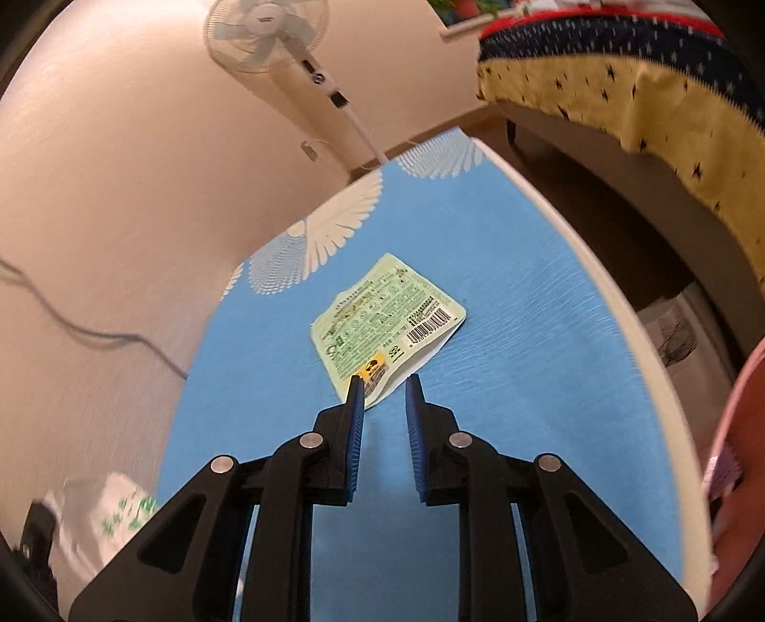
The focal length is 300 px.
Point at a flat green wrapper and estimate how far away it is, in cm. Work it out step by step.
Location: (382, 320)
Edge pixels: (328, 375), (433, 284)
Apparent size = sqrt((433 - 328)**2 + (375 - 284)**2) = 139 px
True size ~ 10.0 cm
Depth = focal length * true size / apparent size = 300 * 10.0 / 139 = 21.6 cm
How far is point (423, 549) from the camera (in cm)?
10.5
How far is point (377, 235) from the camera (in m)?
0.29
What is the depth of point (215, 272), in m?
0.47
